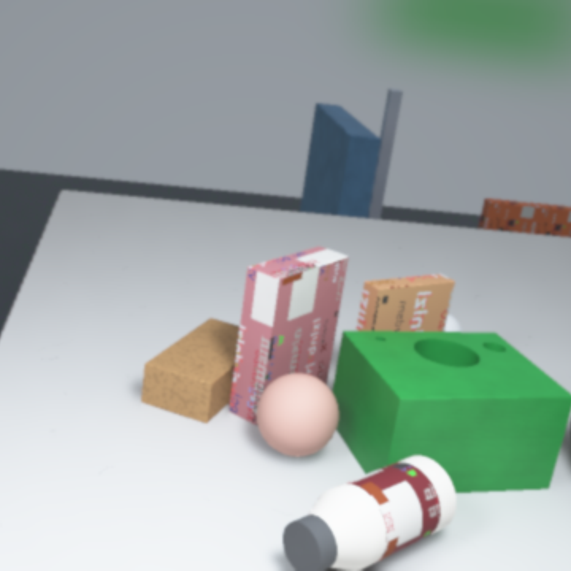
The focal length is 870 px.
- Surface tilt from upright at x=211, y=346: 90°
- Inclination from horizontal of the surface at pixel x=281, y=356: 90°
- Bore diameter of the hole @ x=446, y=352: 47 millimeters
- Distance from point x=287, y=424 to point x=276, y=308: 82 millimeters
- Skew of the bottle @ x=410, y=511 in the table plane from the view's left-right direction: 42°
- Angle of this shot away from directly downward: 70°
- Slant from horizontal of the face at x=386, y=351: 0°
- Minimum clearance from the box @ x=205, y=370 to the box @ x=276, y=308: 5 millimeters
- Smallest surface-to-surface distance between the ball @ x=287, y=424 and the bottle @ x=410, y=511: 54 millimeters
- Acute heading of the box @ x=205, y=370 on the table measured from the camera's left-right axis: 69°
